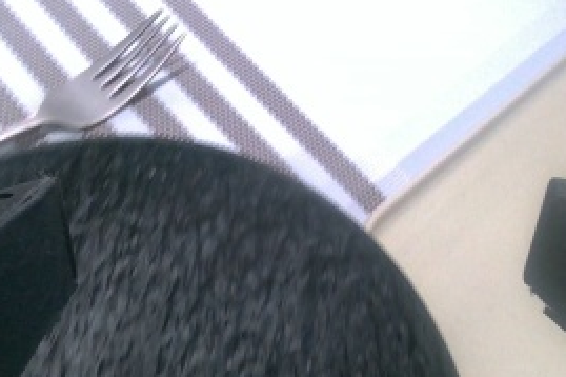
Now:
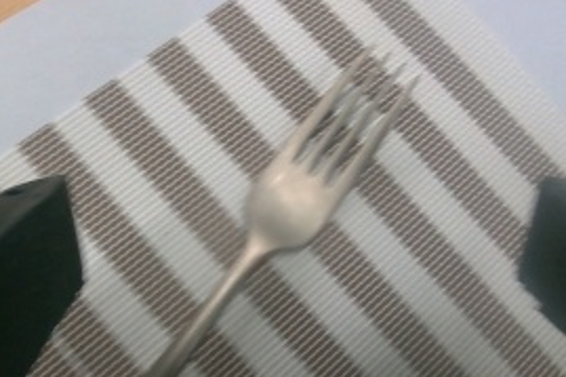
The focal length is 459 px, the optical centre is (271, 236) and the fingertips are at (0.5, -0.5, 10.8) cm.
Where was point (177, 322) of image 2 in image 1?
out of view
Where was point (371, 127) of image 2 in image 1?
[151, 73]
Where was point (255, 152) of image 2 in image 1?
[52, 73]
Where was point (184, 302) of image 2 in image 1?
out of view
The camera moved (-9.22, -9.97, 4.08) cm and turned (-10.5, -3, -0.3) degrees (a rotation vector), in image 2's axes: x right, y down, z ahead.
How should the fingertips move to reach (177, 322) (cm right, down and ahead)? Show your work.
In image 1: out of view, so can't triangulate
Depth ≈ 12.6 cm
Right of the camera = (x − centre x) × depth ÷ focal length = (177 − 271) × 12.6 ÷ 459 = -2.6 cm
Down from the camera = (y − centre y) × depth ÷ focal length = (322 − 236) × 12.6 ÷ 459 = 2.4 cm
From the fingertips = (right, down, depth) − fingertips = (-2.6, 2.4, 12.6) − (0.5, -0.5, 10.8) = (-3.1, 2.9, 1.8) cm
Would closing now pinch that exact spot? no
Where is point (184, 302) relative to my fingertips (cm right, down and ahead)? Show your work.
In image 1: out of view, so can't triangulate
Depth ≈ 12.7 cm
Right of the camera = (x − centre x) × depth ÷ focal length = (184 − 271) × 12.7 ÷ 459 = -2.4 cm
Down from the camera = (y − centre y) × depth ÷ focal length = (302 − 236) × 12.7 ÷ 459 = 1.8 cm
From the fingertips = (right, down, depth) − fingertips = (-2.4, 1.8, 12.7) − (0.5, -0.5, 10.8) = (-2.9, 2.3, 1.9) cm
Would closing now pinch that exact spot? no
